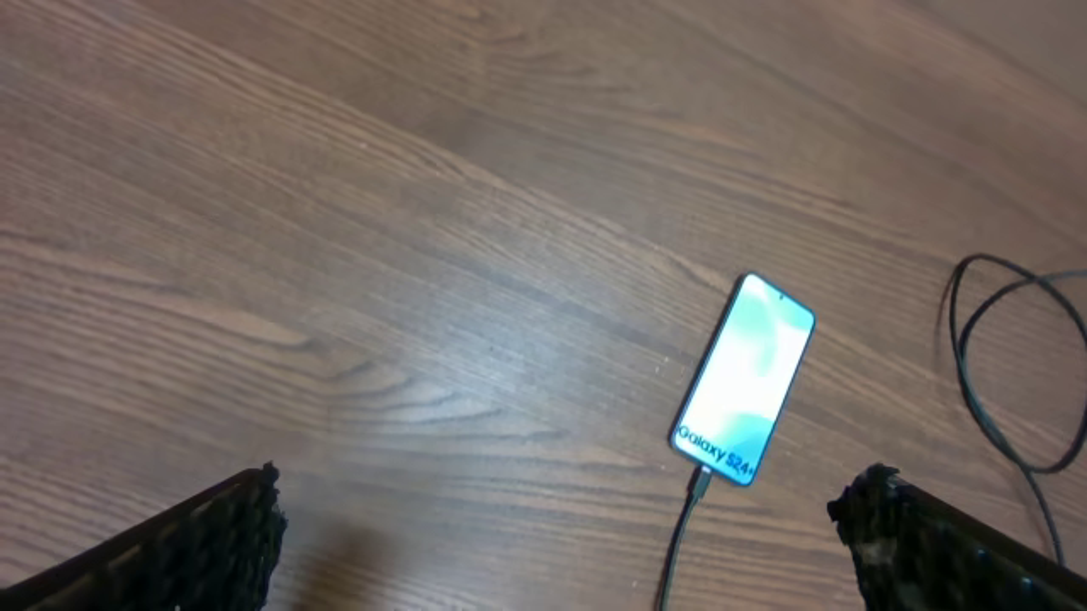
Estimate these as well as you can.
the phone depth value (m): 0.43
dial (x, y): Dial not found
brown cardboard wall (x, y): No brown cardboard wall in this image
